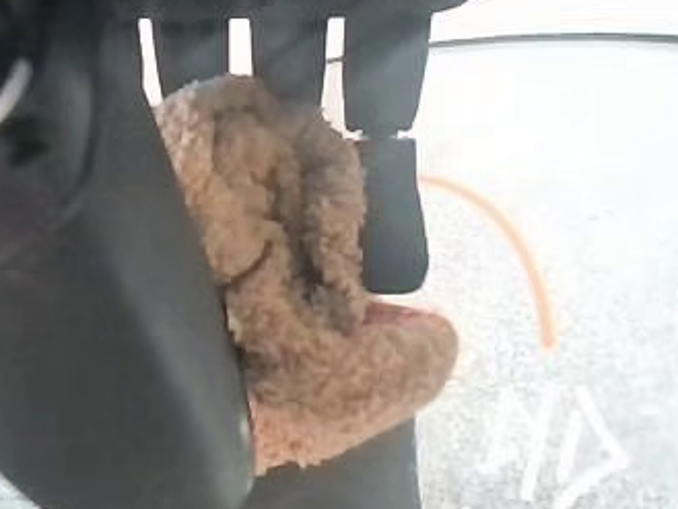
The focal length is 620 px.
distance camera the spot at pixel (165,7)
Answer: Roughly 0.061 meters from the viewpoint.
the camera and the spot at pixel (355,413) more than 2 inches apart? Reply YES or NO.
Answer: YES.
